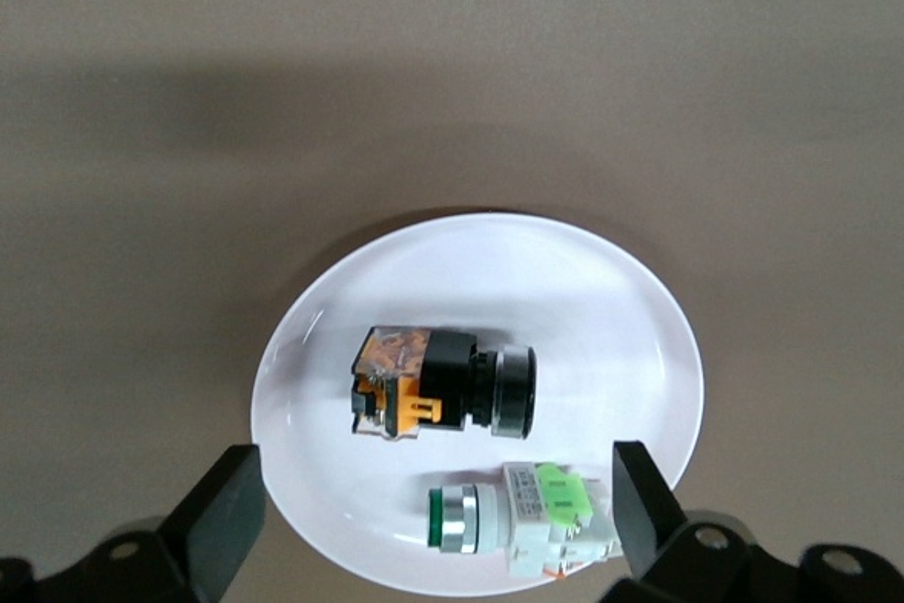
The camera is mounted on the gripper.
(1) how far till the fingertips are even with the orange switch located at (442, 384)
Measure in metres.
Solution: about 0.047 metres
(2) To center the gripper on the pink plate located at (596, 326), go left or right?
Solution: right
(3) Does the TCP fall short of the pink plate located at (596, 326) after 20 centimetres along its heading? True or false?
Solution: false
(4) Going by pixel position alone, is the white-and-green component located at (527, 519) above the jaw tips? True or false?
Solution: false
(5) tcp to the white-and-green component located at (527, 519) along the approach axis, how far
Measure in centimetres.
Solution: about 7.2 centimetres
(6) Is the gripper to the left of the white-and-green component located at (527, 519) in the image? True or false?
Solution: true
